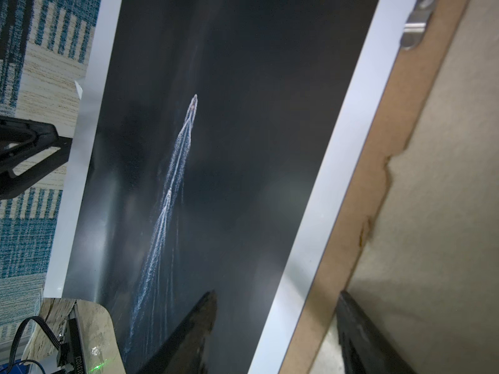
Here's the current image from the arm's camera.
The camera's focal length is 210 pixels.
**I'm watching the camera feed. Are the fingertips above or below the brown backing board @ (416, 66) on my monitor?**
below

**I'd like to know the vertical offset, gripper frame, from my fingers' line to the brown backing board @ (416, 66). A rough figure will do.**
89 millimeters up

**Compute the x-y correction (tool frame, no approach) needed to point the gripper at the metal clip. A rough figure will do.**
59 millimeters to the right, 102 millimeters up

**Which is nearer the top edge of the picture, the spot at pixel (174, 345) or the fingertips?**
the fingertips

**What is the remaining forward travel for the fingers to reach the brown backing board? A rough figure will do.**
37 millimeters

